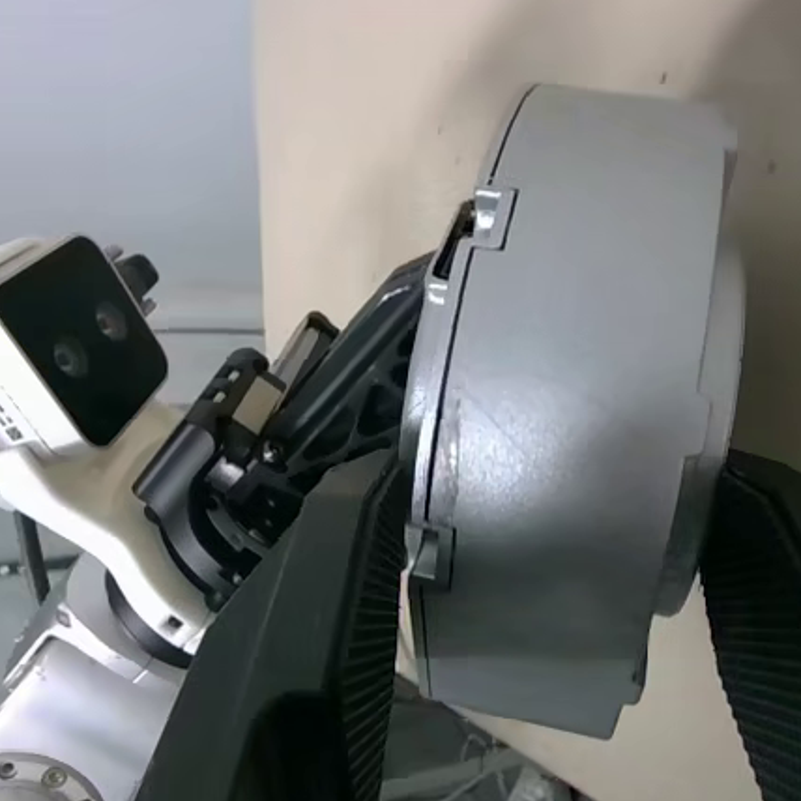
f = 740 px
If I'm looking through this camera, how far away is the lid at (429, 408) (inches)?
about 3.2 inches
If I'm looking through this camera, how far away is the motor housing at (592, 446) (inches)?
about 3.1 inches
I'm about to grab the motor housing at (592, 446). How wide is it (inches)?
about 1.4 inches
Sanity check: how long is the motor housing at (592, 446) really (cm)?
about 8.4 centimetres
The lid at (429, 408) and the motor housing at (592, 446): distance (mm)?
about 18 millimetres
